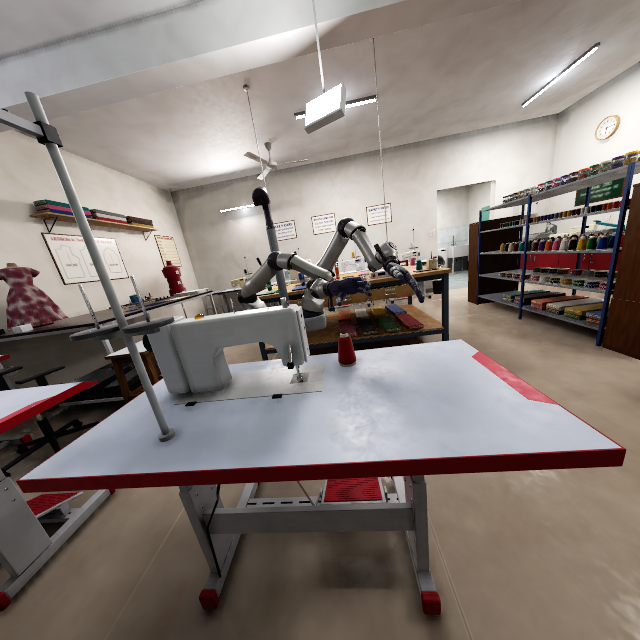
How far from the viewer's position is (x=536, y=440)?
0.41 meters

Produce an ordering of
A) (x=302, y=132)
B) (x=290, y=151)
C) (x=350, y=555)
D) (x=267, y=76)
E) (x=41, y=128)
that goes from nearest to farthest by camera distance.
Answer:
(x=41, y=128), (x=350, y=555), (x=267, y=76), (x=302, y=132), (x=290, y=151)

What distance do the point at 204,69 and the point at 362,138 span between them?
117.04 inches

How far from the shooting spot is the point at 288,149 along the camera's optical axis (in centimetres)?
396.2

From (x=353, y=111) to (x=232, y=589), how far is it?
4676 millimetres

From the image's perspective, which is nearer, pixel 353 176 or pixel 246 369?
pixel 246 369

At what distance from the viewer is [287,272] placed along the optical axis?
4916 mm

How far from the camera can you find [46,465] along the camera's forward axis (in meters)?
0.54

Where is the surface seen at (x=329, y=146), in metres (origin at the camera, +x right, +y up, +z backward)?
(0.173, 3.151, -4.087)

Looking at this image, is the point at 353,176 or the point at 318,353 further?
the point at 353,176

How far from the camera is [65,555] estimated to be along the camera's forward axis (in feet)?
3.42

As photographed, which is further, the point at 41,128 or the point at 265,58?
the point at 265,58

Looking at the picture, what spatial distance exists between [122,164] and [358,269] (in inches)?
173.12

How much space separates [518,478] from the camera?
1066 millimetres

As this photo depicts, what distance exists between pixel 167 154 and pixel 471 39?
414.1 centimetres

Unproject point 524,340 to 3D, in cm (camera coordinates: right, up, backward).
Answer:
(213.2, -21.4, -234.6)

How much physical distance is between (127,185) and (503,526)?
19.740ft

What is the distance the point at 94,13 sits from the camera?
161.1 cm

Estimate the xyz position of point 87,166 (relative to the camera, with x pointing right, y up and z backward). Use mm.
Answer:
(-3422, 2259, -3311)

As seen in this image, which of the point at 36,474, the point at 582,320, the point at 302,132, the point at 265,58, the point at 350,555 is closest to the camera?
the point at 36,474

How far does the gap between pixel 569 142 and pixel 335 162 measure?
423.5cm

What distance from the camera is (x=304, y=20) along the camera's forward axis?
64.00 inches

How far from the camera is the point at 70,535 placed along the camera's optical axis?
1.11m
